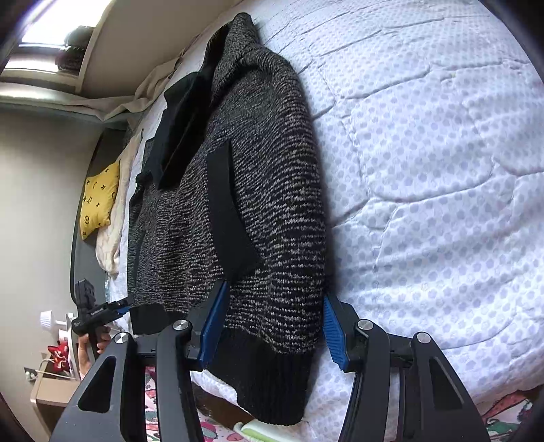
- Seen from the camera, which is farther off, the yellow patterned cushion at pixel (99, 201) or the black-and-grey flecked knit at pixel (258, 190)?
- The yellow patterned cushion
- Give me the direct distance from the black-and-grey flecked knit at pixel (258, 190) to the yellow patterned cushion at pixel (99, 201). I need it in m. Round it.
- 0.96 m
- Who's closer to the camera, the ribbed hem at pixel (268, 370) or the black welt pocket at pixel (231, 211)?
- The ribbed hem
